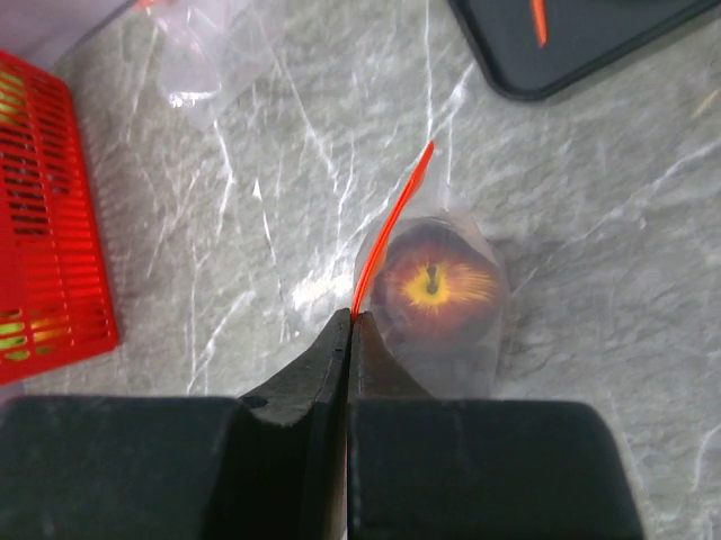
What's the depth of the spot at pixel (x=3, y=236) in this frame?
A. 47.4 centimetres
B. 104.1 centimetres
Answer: A
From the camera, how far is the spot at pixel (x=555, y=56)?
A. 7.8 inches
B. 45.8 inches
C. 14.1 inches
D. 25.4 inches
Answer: C
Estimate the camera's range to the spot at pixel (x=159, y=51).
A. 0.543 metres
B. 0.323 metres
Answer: A
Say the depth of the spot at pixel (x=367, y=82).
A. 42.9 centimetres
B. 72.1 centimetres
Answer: A
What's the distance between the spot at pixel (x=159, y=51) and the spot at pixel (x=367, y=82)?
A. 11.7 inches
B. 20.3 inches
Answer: A
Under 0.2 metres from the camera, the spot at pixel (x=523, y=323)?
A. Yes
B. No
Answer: B
